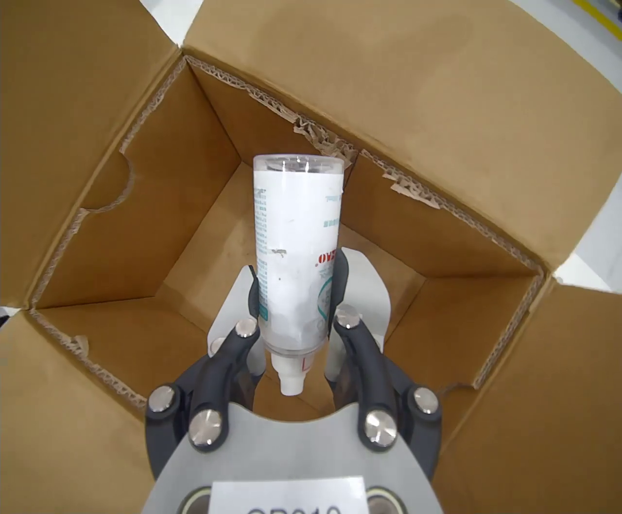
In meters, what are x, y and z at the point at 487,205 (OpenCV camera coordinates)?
(0.120, -0.032, 0.144)

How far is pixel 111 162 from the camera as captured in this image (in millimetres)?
164

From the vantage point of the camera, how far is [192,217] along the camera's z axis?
0.282 metres

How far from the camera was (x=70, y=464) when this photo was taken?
13.2cm

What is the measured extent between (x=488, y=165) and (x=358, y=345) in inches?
5.87

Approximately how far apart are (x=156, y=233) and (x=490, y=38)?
31.7 centimetres

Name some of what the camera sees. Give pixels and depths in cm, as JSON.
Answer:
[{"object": "white labelled bottle", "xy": [296, 243], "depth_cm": 9.0}, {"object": "bare cardboard floor", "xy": [194, 272], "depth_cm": 30.9}]

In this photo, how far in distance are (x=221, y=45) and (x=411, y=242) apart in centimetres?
22.8

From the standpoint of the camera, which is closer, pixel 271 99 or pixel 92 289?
pixel 271 99

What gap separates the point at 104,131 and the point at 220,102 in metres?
0.088

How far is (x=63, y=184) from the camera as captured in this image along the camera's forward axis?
15.0 centimetres

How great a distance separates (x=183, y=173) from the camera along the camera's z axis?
222 mm

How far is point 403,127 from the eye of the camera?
146 mm

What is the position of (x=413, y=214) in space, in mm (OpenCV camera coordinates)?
(89, -32, 184)

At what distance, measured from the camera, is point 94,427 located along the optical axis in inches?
5.57

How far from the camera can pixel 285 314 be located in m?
0.101

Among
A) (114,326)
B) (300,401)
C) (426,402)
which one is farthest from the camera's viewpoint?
(300,401)

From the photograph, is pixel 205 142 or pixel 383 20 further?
pixel 205 142
